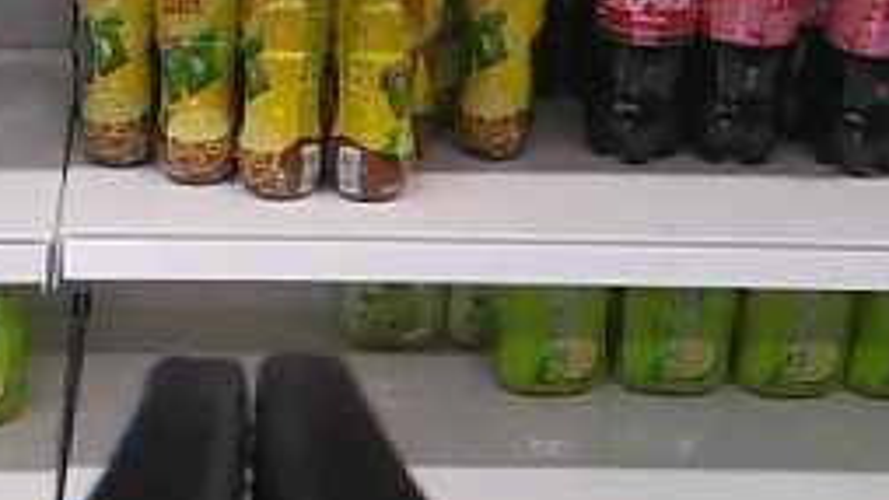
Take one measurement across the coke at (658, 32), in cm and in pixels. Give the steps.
True span ≈ 7.5 cm
Edges: (596, 27), (693, 36)
Span in pixels = √((693 − 596)² + (36 − 27)²) = 97 px
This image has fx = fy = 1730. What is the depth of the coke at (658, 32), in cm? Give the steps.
Depth = focal length × true span ÷ span in pixels = 1730 × 7.5 ÷ 97 = 133.8 cm
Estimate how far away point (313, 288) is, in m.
1.663
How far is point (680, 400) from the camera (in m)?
1.516
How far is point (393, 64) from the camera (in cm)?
126.3
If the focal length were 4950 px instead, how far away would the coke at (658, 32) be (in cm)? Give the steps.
Depth = focal length × true span ÷ span in pixels = 4950 × 7.5 ÷ 97 = 382.7 cm
